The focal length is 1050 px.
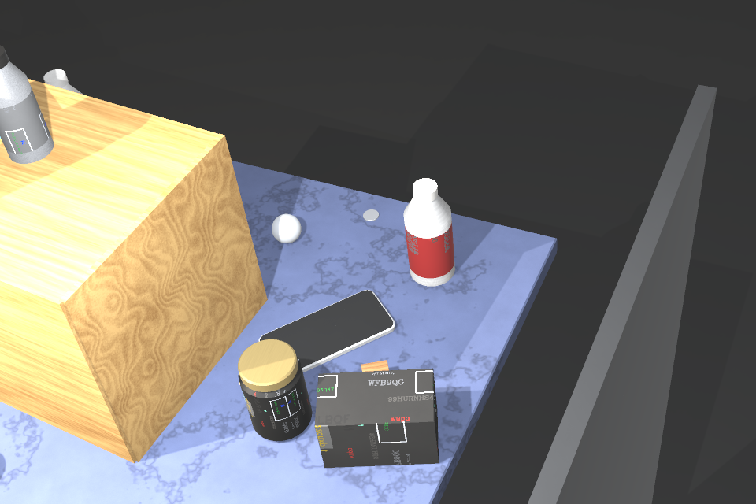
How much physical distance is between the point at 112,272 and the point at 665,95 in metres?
1.95

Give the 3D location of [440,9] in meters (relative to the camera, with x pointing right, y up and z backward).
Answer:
(0.182, 0.705, -3.065)

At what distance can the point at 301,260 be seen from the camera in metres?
1.40

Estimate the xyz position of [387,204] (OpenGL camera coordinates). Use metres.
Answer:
(0.014, 0.066, -1.465)

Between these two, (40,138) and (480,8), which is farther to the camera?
(480,8)

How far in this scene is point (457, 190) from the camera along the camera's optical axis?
98.70 inches

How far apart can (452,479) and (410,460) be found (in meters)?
0.82

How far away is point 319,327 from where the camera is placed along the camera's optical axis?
1306 mm

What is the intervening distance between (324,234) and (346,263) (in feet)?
0.22

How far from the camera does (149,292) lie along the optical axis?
1125 mm

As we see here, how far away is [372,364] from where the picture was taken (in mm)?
1227

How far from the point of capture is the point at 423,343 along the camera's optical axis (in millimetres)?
1282

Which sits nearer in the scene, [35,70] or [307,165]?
[307,165]

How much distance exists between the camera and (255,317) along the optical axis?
1.34m

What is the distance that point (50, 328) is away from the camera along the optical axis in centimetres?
105.8

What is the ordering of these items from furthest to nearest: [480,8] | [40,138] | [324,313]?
[480,8]
[324,313]
[40,138]

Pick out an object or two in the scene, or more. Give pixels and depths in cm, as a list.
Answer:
- ball (286,228): 140.1 cm
- box (377,418): 111.2 cm

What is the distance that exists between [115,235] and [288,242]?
14.74 inches
